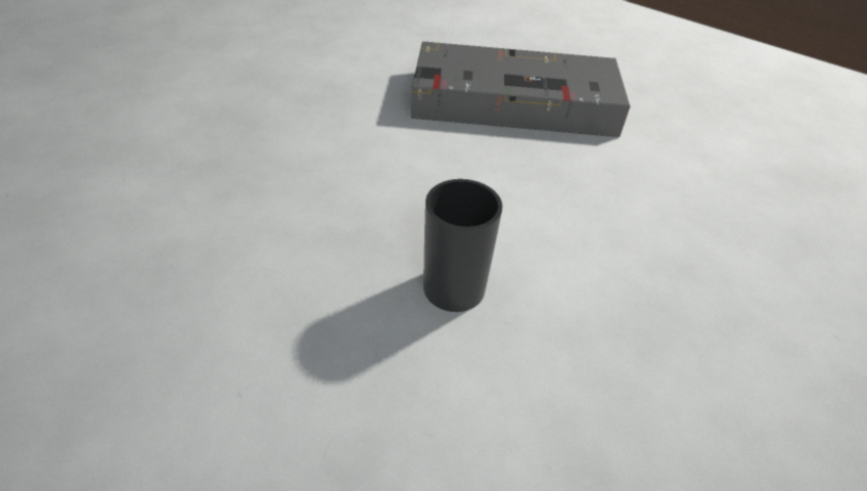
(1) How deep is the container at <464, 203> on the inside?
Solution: 5.7 centimetres
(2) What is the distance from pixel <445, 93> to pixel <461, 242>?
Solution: 18.1 centimetres
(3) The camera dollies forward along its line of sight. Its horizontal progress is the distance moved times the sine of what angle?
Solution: 44 degrees
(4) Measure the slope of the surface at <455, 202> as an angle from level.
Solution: 89 degrees
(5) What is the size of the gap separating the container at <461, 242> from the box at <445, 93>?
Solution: 14.2 centimetres
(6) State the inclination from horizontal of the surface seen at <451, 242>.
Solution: 89 degrees
